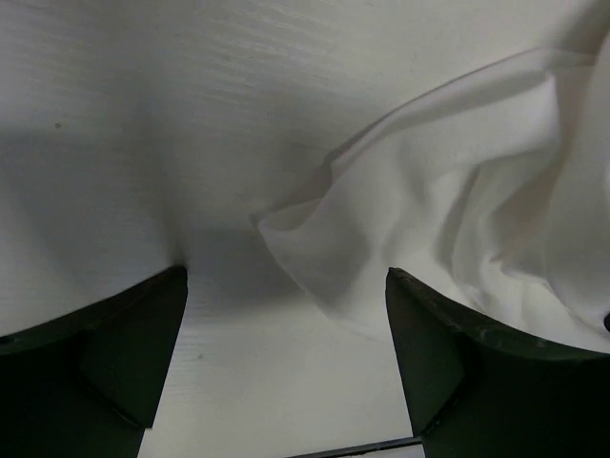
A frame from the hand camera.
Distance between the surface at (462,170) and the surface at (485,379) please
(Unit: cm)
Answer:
about 9.7 cm
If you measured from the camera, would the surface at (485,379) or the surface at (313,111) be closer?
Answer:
the surface at (485,379)
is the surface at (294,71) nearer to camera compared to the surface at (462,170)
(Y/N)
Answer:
Y
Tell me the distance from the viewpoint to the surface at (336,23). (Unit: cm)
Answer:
about 10.1 cm
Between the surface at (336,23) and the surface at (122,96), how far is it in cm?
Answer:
about 6.2 cm
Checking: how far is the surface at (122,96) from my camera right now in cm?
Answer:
about 10.1 cm
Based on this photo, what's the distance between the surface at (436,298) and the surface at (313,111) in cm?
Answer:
about 6.7 cm
